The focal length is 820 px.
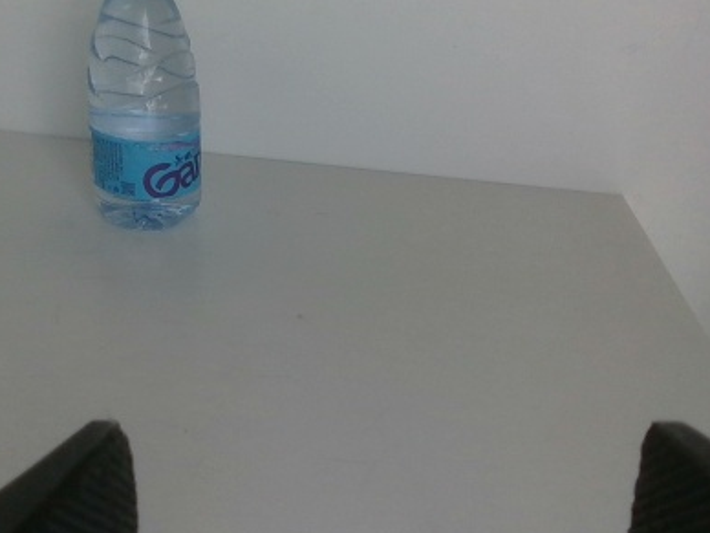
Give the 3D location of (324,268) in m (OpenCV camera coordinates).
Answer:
(-0.018, 0.001, 0.498)

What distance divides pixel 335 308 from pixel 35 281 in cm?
16.6

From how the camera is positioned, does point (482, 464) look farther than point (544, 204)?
No

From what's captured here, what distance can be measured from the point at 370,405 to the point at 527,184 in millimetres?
333

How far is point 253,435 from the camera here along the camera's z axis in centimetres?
35.3

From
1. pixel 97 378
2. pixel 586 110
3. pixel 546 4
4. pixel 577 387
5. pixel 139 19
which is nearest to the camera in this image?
pixel 97 378

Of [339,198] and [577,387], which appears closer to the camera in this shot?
[577,387]

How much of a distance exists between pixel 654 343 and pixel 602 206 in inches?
7.90

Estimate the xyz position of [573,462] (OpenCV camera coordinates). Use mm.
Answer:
(94, 84, 359)

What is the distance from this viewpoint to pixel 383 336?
0.435 m

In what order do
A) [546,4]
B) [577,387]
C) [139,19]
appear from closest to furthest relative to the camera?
[577,387], [139,19], [546,4]

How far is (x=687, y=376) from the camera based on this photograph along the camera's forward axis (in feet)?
1.418

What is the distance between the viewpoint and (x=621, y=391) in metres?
0.413

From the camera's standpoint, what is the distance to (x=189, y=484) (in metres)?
0.322

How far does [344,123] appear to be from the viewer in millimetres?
631

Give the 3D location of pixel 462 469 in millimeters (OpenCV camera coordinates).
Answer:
(45, 85, 347)

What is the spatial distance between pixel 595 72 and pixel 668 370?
266mm

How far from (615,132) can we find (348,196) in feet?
0.696

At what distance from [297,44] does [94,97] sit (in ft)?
0.561

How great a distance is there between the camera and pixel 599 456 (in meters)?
0.365

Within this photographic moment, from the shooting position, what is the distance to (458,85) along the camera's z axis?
0.617 metres

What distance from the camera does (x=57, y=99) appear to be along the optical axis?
620 mm
